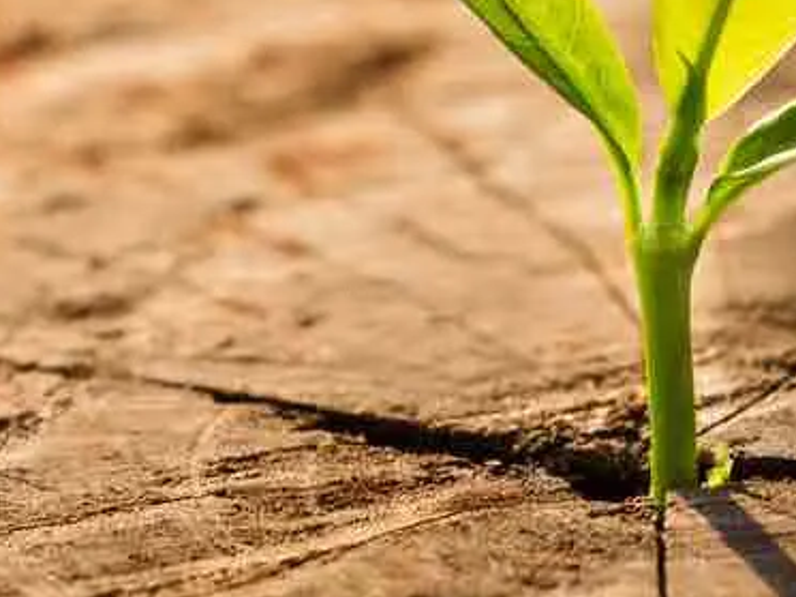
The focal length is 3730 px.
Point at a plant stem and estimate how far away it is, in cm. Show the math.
Pixel: (670, 304)
Endpoints: (662, 506), (696, 86)
Apparent span = sqrt((696 - 662)^2 + (506 - 86)^2) = 421 px
Actual span ≈ 3.3 cm
Distance from the camera = focal length * actual span / apparent span = 3730 * 3.3 / 421 = 29.2 cm
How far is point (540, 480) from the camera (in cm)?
29.7
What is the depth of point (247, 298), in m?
0.327
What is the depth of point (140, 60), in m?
0.384
